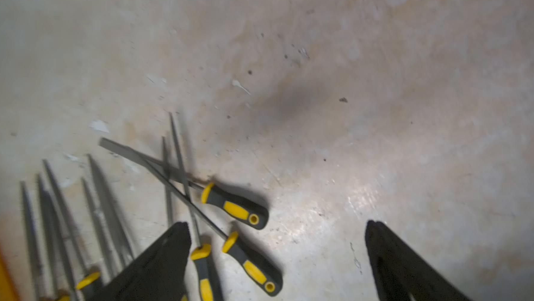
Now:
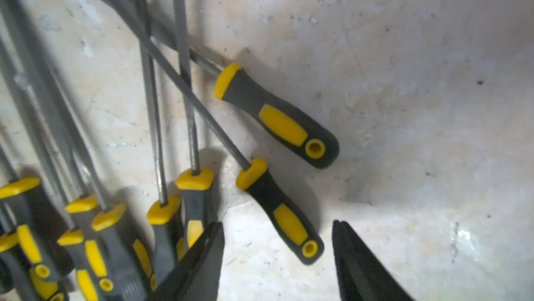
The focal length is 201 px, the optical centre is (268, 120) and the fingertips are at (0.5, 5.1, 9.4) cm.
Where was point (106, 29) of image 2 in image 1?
[141, 175]
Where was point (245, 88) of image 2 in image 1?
[213, 193]
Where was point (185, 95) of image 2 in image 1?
[188, 206]
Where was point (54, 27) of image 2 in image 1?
[116, 180]
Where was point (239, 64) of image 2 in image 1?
[212, 183]
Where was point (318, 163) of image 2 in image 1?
[257, 227]
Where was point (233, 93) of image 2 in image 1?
[211, 198]
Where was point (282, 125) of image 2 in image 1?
[235, 210]
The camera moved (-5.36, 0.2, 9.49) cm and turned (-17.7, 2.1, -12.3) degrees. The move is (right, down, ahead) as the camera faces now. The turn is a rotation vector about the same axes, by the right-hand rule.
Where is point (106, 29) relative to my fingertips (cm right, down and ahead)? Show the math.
Same point in image 1: (141, 175)
Lens distortion: small, but non-square pixels can throw off triangulation
Estimated depth ~ 9.4 cm
Right of the camera ~ -7.6 cm
Down from the camera ~ -4.0 cm
From the fingertips = (right, down, depth) - fingertips = (-7.6, -4.0, 9.4) - (0.5, 5.1, 9.4) = (-8.1, -9.1, 0.0) cm
Is that point where the fingertips would close? no
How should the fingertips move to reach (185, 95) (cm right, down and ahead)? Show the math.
Same point in image 1: (188, 206)
Lens distortion: small, but non-square pixels can throw off triangulation
Estimated depth ~ 9.3 cm
Right of the camera = (x - centre x) * depth / focal length = (185 - 268) * 9.3 / 201 = -3.8 cm
Down from the camera = (y - centre y) * depth / focal length = (95 - 120) * 9.3 / 201 = -1.2 cm
From the fingertips = (right, down, depth) - fingertips = (-3.8, -1.2, 9.3) - (0.5, 5.1, 9.4) = (-4.3, -6.3, -0.1) cm
Is that point where the fingertips would close? no
